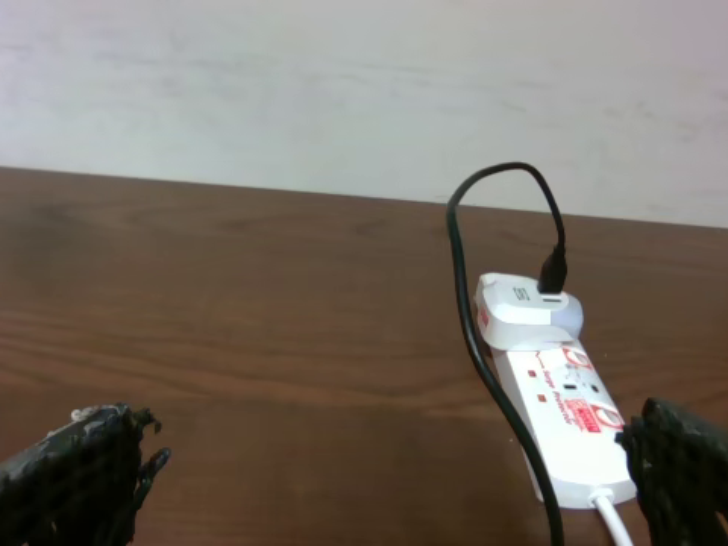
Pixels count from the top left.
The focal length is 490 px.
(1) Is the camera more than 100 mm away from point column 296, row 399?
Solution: Yes
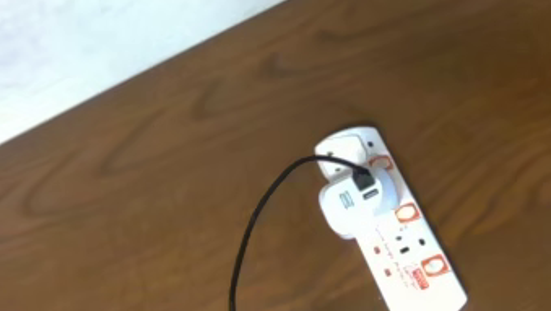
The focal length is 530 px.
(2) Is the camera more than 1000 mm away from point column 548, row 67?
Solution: No
